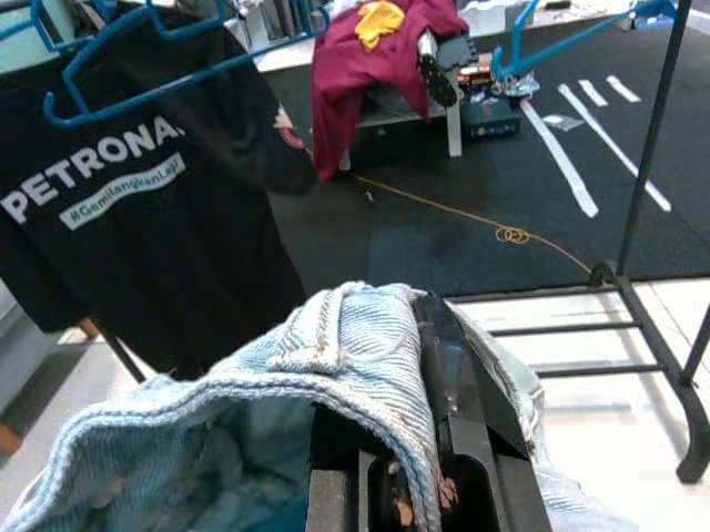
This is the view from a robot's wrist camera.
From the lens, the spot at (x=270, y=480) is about 10 centimetres away.
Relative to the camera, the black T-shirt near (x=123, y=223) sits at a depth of 60 centimetres.
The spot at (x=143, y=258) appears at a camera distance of 64 centimetres.
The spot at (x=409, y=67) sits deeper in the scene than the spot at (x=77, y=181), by 79 centimetres.
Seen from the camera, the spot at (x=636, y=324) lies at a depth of 90 centimetres.
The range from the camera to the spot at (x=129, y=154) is 56 centimetres.
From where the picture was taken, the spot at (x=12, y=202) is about 52 centimetres away.
